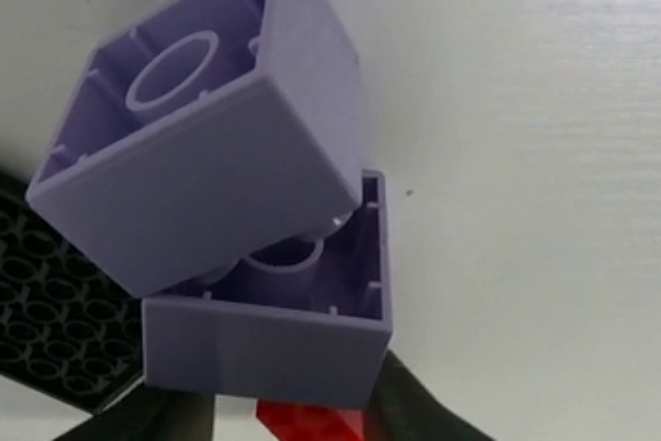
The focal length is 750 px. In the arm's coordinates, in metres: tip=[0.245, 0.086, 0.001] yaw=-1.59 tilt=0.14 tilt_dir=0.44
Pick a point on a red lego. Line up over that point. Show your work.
Red lego: at (321, 438)
Going straight down, the gripper lands at: (285, 361)
Offset right in the image ~ 0.008 m
Offset up in the image ~ -0.008 m
Image right, in the arm's axes = (cos(yaw), sin(yaw)) = (cos(-1.59), sin(-1.59)) = (-0.019, -1.000)
Image up, in the arm's axes = (-sin(yaw), cos(yaw)) = (1.000, -0.019)
Move = offset right * image right + offset up * image up = 0.008 * (-0.019, -1.000) + (-0.008) * (1.000, -0.019) = (-0.008, -0.008) m
Goal = tip + move = (0.245, 0.086) + (-0.008, -0.008) = (0.237, 0.078) m
Length of the move = sqrt((-0.008)**2 + (-0.008)**2) = 0.011 m
Lined up before the move (within 0.02 m)? 0.011 < 0.02, so yes
